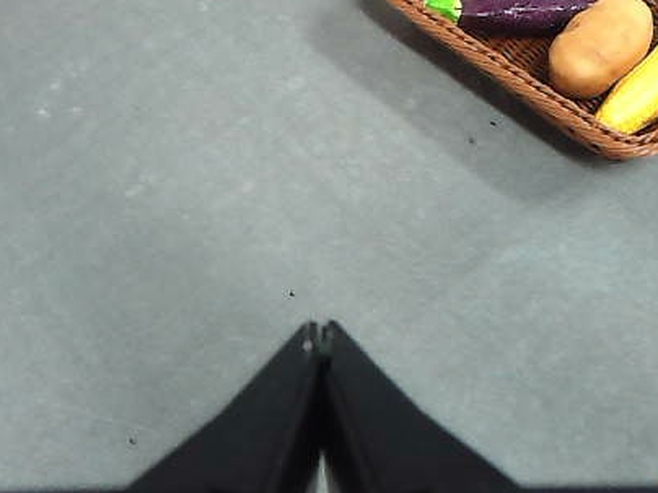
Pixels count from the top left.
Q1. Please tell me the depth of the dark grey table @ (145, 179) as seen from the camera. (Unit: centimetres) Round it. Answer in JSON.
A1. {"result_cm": 61}

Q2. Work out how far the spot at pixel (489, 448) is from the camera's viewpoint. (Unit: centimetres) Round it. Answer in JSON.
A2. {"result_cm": 48}

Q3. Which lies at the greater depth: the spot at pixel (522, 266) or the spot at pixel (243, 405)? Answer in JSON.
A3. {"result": "spot at pixel (522, 266)"}

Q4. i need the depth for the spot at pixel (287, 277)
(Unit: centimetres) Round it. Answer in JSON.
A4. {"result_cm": 55}

